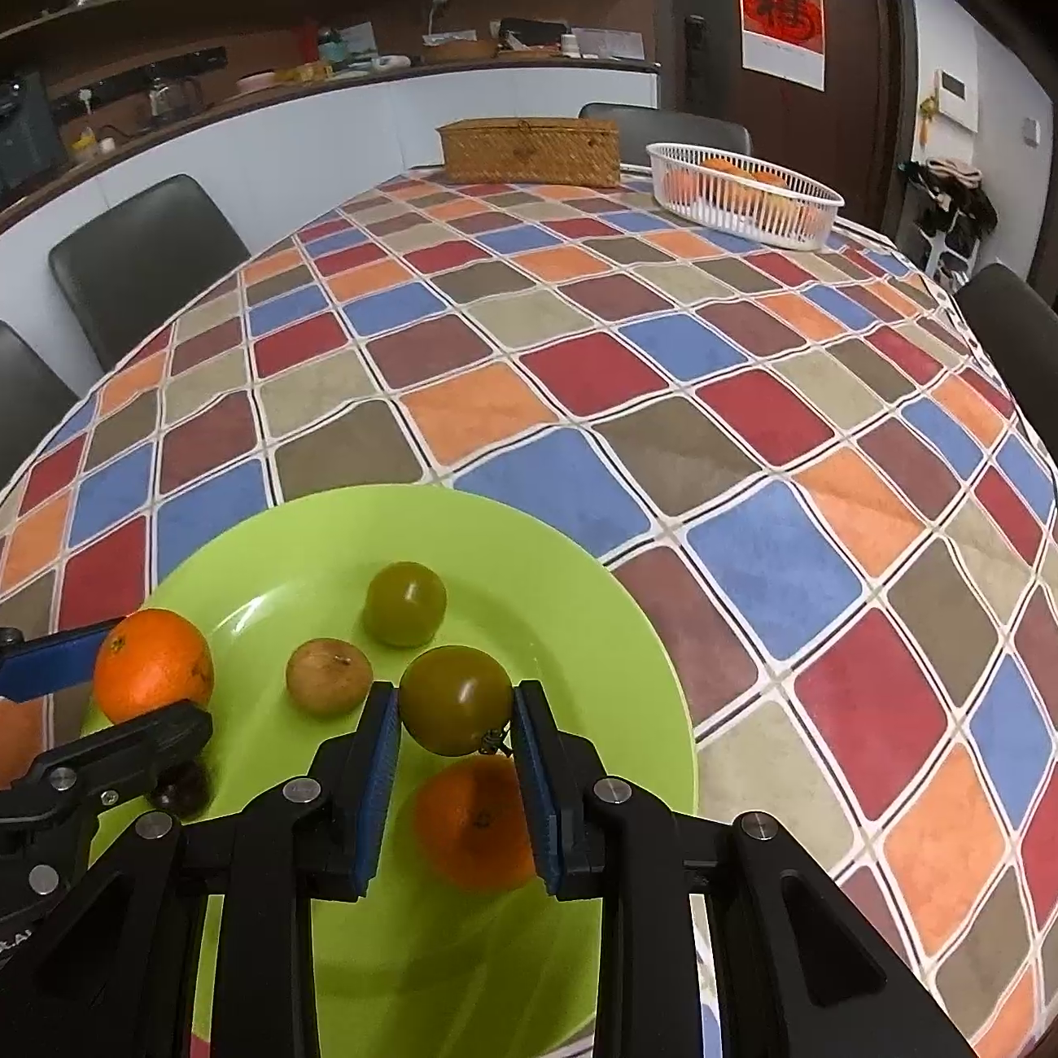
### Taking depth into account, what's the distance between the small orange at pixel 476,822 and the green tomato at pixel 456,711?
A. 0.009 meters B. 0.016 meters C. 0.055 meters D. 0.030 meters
D. 0.030 meters

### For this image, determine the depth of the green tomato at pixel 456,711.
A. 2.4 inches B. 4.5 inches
B. 4.5 inches

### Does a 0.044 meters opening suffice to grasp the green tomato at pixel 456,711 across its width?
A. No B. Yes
B. Yes

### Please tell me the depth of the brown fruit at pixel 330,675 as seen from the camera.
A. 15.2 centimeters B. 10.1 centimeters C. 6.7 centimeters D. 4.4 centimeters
A. 15.2 centimeters

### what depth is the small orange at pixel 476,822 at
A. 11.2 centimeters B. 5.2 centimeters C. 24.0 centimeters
A. 11.2 centimeters

